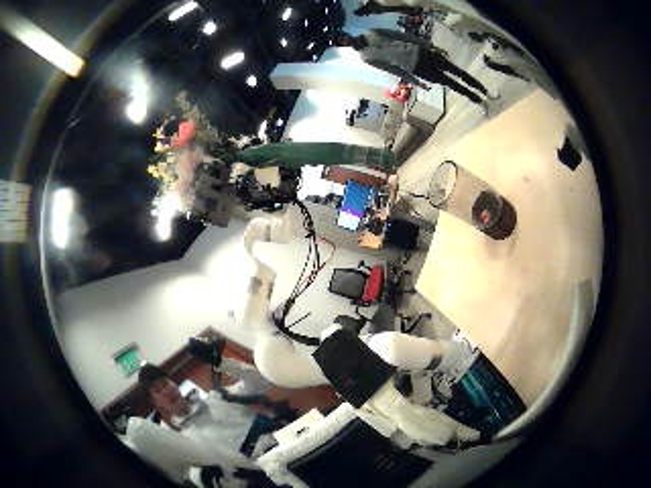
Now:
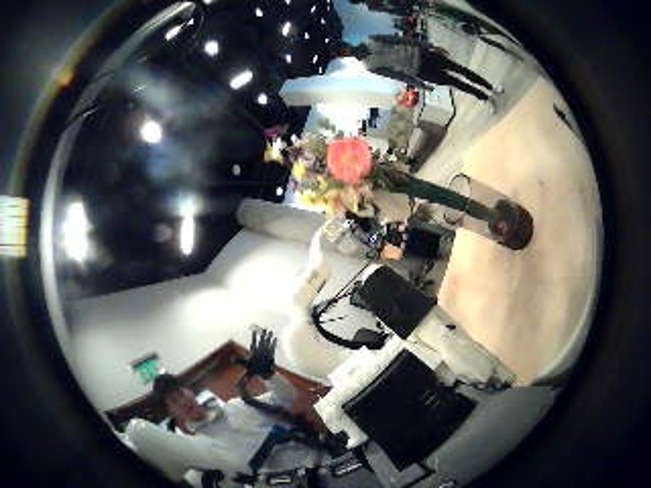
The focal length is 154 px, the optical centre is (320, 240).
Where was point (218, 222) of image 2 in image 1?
hidden
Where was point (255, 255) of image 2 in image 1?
[234, 240]
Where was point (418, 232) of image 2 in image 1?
[398, 223]
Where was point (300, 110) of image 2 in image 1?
[288, 94]
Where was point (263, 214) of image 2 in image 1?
hidden
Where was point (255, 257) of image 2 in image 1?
[234, 242]
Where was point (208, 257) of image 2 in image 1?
[186, 241]
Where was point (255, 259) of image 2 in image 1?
[234, 244]
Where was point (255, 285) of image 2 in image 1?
[234, 271]
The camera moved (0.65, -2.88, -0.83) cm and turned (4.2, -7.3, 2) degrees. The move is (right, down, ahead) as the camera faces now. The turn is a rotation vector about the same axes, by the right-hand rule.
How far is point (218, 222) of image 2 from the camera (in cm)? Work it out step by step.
Match in image 1: hidden, so can't triangulate
Depth by eye ~ 282.9 cm
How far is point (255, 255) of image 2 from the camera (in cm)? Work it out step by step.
Match in image 1: (234, 240)
Lens distortion: too large to triangulate
Depth by eye ~ 276.9 cm
